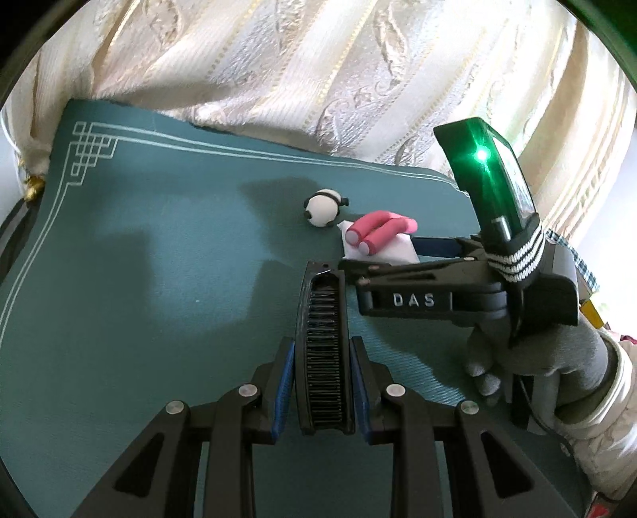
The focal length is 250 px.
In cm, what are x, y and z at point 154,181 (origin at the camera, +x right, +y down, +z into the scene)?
(-18.7, -11.0, 21.2)

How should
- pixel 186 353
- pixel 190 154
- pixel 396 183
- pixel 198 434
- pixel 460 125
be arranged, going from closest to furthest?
pixel 198 434, pixel 460 125, pixel 186 353, pixel 190 154, pixel 396 183

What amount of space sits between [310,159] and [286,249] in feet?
0.680

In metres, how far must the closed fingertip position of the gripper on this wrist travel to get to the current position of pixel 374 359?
0.046

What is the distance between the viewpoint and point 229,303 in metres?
0.155

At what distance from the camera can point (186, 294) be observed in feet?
0.491

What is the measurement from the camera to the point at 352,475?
10.2 cm

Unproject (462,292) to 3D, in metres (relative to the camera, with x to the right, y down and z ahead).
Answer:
(0.066, 0.006, 0.101)

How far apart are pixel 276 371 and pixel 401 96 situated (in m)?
0.368

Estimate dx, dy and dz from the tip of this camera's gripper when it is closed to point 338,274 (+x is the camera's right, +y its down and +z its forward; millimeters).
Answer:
(10, -38, 10)

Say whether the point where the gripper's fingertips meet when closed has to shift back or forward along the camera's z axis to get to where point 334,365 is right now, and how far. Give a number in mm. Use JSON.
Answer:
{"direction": "back", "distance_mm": 26}

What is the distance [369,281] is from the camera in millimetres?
132

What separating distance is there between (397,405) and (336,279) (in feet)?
0.271

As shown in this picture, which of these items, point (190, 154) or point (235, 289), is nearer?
point (235, 289)

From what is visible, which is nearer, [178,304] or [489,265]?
[489,265]

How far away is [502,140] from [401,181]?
0.284 m

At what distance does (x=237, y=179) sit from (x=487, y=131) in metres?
0.251

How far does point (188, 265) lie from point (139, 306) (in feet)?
0.163

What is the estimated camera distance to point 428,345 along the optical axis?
0.172m

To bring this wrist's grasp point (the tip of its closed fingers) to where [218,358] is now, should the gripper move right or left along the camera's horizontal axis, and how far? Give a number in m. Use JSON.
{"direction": "left", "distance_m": 0.060}

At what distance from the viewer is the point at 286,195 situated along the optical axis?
255mm

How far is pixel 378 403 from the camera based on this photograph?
0.074 metres

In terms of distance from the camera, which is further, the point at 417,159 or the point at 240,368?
the point at 417,159

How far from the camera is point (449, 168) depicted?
462 mm

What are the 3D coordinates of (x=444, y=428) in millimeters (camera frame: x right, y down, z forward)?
(40, 48, 61)

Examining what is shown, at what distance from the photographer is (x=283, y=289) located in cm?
17.4

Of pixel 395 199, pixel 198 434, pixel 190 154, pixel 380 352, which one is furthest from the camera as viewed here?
pixel 395 199
